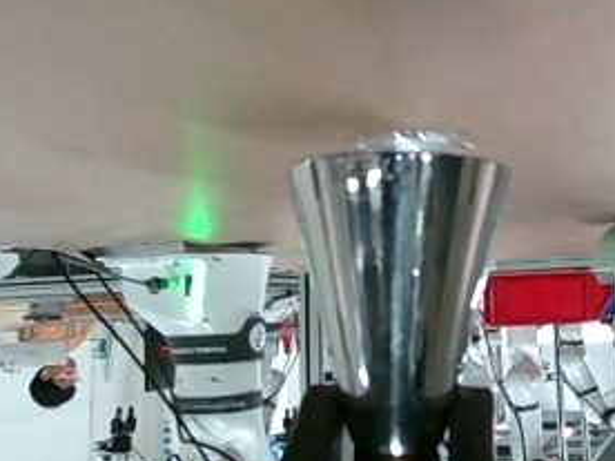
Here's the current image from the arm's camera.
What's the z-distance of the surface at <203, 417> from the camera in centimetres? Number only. 115.7
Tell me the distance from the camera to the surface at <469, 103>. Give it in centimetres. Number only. 37.7
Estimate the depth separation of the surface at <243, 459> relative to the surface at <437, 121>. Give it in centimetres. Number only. 74.6
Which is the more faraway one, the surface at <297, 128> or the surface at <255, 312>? surface at <255, 312>
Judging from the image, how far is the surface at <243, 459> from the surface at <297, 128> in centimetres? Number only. 80.9
